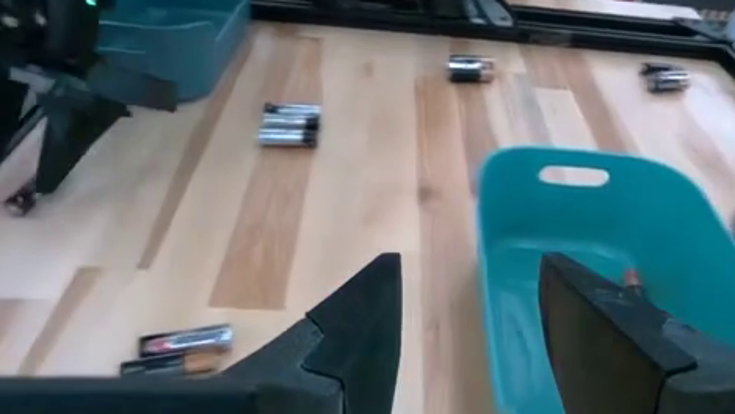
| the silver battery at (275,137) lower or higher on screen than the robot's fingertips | higher |
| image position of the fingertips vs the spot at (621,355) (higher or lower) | higher |
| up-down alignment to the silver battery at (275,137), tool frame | down by 5.5 cm |
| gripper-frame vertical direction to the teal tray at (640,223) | down |
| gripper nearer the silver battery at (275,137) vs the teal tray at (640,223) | the teal tray |
